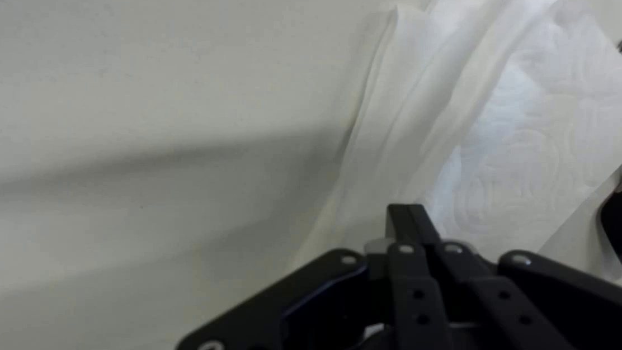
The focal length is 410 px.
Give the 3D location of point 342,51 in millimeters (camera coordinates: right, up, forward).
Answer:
(14, 53, 176)

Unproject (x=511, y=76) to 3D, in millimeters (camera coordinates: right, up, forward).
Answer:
(91, 45, 185)

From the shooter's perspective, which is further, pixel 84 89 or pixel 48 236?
pixel 48 236

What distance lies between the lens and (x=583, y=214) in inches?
11.15

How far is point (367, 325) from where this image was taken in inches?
4.87

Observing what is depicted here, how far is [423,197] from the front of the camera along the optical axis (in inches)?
7.79

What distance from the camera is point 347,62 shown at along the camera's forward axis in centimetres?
17.9

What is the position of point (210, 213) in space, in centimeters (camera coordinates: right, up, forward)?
(-4.8, -1.8, 19.8)

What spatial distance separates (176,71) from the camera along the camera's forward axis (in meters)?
0.162

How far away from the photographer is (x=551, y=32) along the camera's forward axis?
0.182 m

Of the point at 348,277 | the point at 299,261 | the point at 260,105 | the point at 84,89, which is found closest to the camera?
the point at 348,277

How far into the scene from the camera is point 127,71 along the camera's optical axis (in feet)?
0.516

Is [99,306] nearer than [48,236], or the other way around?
[48,236]

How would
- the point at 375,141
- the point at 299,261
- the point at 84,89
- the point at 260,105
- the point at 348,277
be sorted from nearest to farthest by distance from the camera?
the point at 348,277
the point at 84,89
the point at 260,105
the point at 375,141
the point at 299,261

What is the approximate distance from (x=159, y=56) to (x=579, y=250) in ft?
1.043

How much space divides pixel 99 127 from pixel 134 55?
0.032 metres

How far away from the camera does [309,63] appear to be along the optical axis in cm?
17.5

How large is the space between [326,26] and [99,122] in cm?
9.7

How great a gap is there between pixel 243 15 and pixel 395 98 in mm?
77

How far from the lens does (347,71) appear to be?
18.1cm

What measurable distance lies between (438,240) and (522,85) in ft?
0.329

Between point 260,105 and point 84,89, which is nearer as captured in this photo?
point 84,89

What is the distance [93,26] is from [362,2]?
0.100 meters
